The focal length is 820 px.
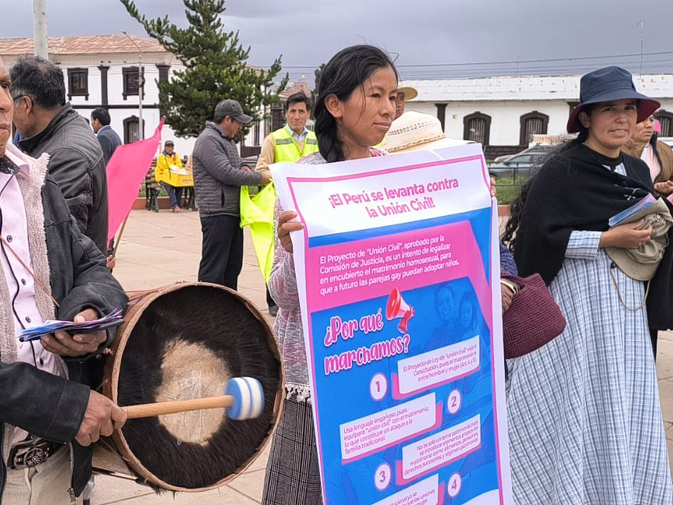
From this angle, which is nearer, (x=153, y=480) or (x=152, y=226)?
(x=153, y=480)

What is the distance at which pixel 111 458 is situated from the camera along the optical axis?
1.95m

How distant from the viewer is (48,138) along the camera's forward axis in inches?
139

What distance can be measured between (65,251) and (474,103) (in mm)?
47181

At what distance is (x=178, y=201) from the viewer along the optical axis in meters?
19.0

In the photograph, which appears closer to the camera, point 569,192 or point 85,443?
point 85,443

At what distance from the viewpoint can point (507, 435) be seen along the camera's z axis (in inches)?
104

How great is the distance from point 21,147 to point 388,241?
2.17 meters

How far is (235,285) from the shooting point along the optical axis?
7.05 meters

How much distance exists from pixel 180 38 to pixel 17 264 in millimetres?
34803

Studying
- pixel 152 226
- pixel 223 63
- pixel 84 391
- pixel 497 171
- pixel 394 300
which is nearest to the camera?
pixel 84 391

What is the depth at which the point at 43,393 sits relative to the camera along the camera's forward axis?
5.63ft

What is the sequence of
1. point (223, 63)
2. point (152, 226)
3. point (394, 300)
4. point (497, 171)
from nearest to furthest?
point (394, 300), point (152, 226), point (497, 171), point (223, 63)

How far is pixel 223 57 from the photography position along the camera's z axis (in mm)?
35681

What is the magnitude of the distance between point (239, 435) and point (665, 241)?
212cm

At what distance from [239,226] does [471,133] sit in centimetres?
4313

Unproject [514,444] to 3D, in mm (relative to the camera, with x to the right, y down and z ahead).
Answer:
(738, 797, 3427)

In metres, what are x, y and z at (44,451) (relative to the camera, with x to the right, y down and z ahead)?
(-0.71, 0.48, 1.96)

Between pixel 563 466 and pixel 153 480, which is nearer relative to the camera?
pixel 153 480

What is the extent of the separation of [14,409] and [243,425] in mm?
614

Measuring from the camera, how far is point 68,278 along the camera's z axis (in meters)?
2.02

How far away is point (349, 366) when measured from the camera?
2.15 metres

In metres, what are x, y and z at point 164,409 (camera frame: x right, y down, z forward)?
(-0.37, 0.34, 1.76)
